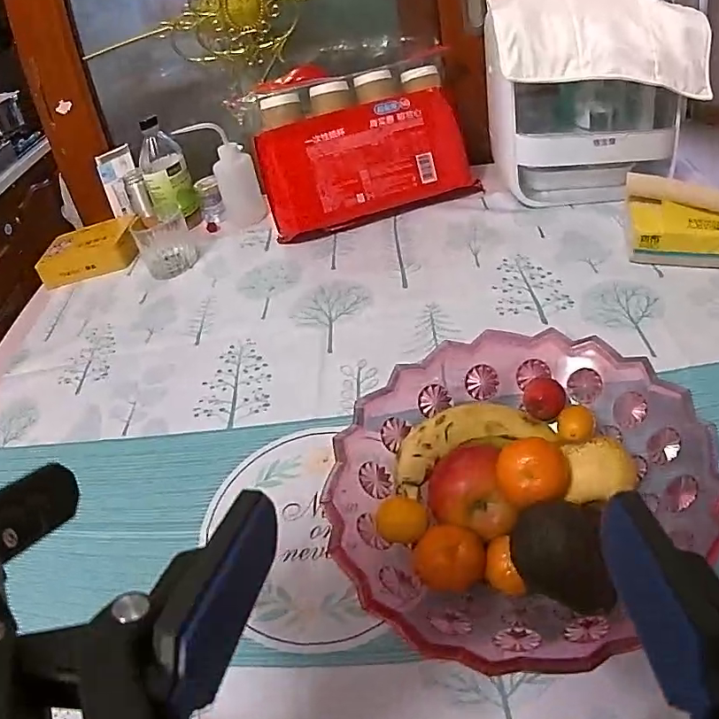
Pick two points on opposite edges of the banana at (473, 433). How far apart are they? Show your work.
True size ≈ 10.7 cm
Edge pixels: (397, 461), (527, 414)
Size in pixels = √((527 - 397)² + (461 - 414)²) = 138 px
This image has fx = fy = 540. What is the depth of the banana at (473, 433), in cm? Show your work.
Depth = focal length · true size / size in pixels = 540 · 10.7 / 138 = 41.9 cm
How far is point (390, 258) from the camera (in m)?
0.670
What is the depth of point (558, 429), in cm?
40.4
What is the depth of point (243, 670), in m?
0.318
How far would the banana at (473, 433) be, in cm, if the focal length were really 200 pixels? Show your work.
Depth = focal length · true size / size in pixels = 200 · 10.7 / 138 = 15.5 cm
